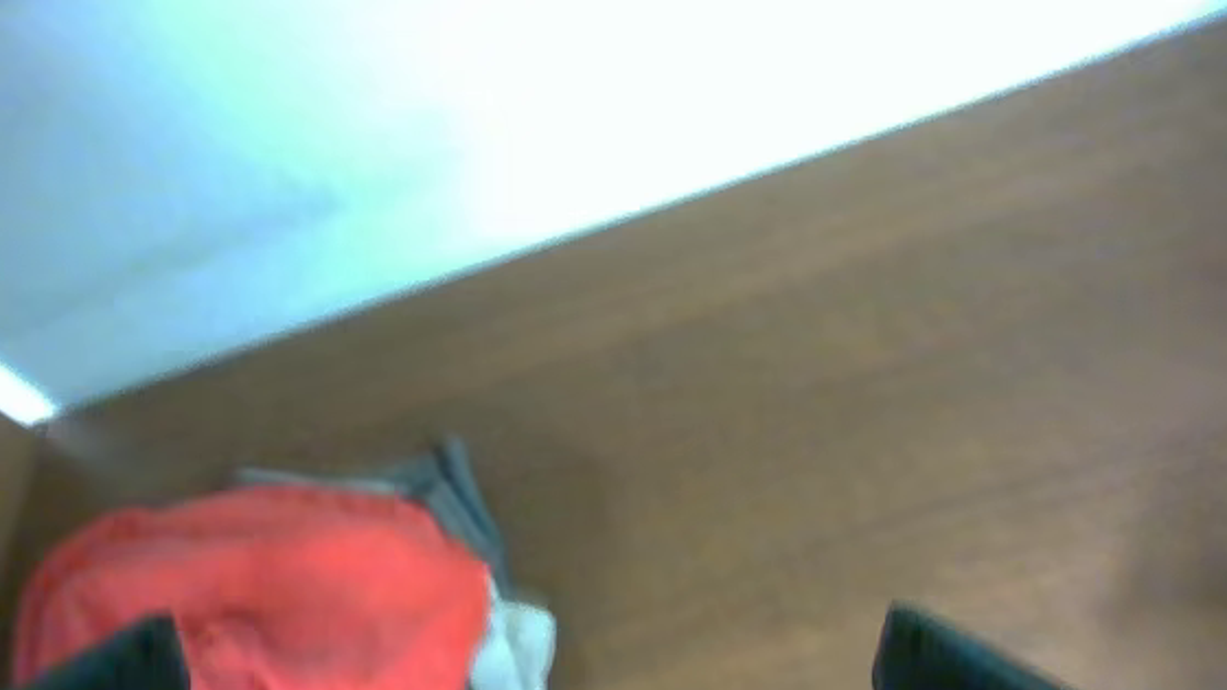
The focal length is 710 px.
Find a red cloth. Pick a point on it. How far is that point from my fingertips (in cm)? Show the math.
Where the fingertips would meet: at (531, 647), depth ≈ 9.5 cm
Red cloth: at (318, 588), depth ≈ 37.8 cm
Forward = object depth - fingertip depth = 37.8 - 9.5 = 28.3 cm
Right of the fingertips ≈ -11.6 cm
Down from the fingertips ≈ 6.9 cm
Distance = √(forward² + right² + down²) = √(28.3² + (-11.6)² + 6.9²) = 31.4 cm
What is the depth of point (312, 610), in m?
0.371
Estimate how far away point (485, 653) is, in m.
0.436
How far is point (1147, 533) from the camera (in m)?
0.435
